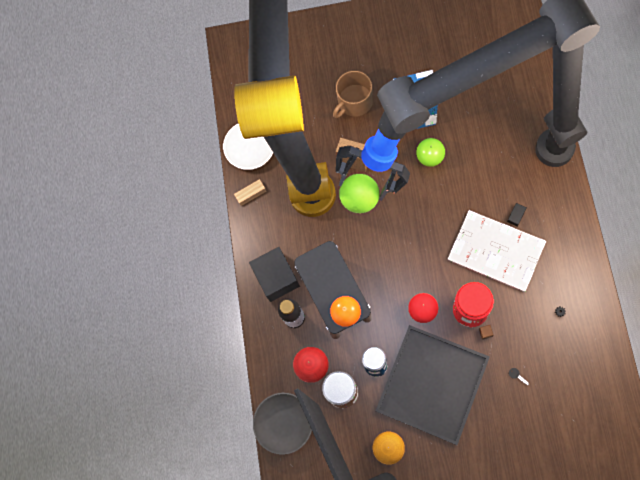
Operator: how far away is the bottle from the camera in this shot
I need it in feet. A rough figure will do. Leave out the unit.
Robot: 6
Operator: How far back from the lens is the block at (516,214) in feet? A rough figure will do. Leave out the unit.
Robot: 6
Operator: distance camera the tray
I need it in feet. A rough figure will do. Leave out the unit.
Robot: 6
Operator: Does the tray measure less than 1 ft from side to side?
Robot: yes
